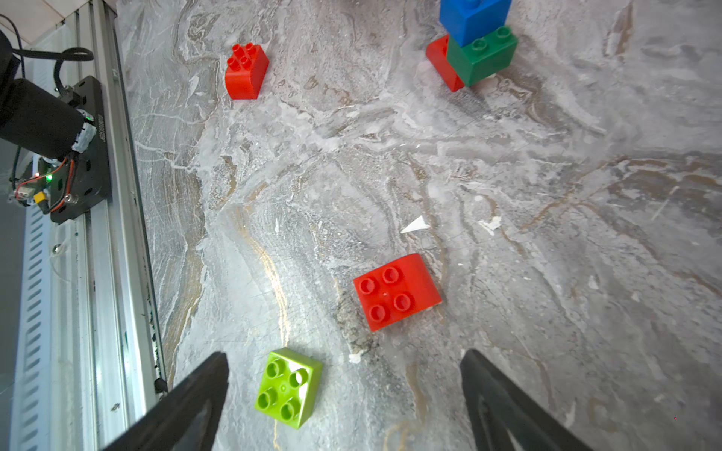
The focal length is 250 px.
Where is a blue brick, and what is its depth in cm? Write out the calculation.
Pixel: (470, 19)
Opposite edges: (442, 23), (504, 23)
Apparent span = 504 - 442 = 62 px
Real span ~ 4.0 cm
Distance = focal length * real span / apparent span = 250 * 4.0 / 62 = 16.1 cm
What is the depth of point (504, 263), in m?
0.164
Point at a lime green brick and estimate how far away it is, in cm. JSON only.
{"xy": [291, 371], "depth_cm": 15.8}
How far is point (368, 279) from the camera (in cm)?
15.8
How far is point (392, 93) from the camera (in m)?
0.226
